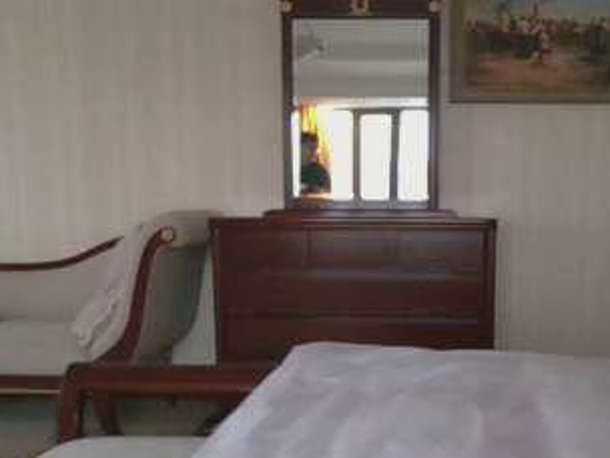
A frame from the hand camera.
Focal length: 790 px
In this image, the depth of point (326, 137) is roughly 3.62 m.
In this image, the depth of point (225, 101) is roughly 3.71 m.
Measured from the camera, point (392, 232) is 3.15 m away.
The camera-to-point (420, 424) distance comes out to 1.11 m.
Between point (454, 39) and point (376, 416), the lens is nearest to point (376, 416).
